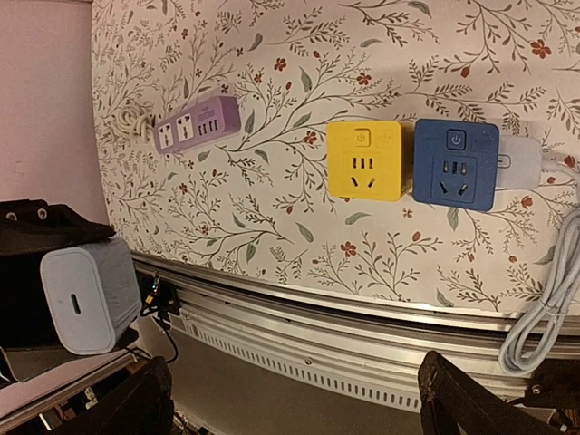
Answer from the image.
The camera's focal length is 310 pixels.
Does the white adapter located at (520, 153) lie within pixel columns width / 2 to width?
yes

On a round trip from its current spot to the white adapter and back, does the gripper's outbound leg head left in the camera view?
no

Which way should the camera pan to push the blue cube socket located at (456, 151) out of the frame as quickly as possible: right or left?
left

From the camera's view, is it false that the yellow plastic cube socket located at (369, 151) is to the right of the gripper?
no

